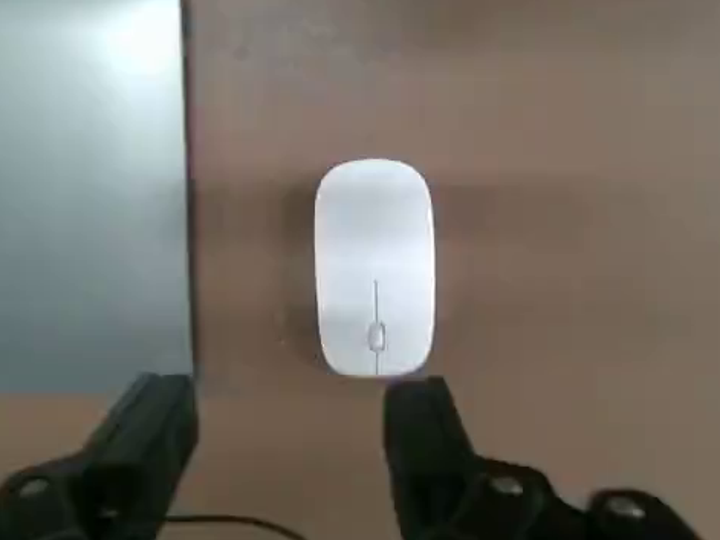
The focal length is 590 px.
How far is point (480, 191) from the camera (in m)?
0.301
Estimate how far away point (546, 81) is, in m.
0.293
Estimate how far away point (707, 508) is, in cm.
33.1
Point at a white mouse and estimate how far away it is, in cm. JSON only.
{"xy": [373, 210], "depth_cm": 29.1}
